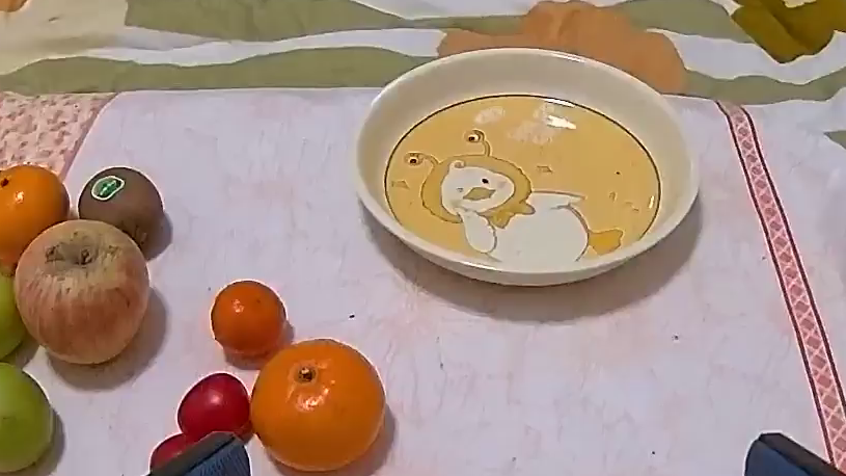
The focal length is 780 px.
Determine whether the large orange seen at (316, 403) is wider than 10cm.
Answer: no
Next, the distance between the large orange seen at (316, 403) and the plate seen at (507, 163). (in centimeters) Just the number.
Answer: 21.3
What depth does the camera see the plate seen at (507, 163) at? (in centimeters) Just the number.
Answer: 47.0
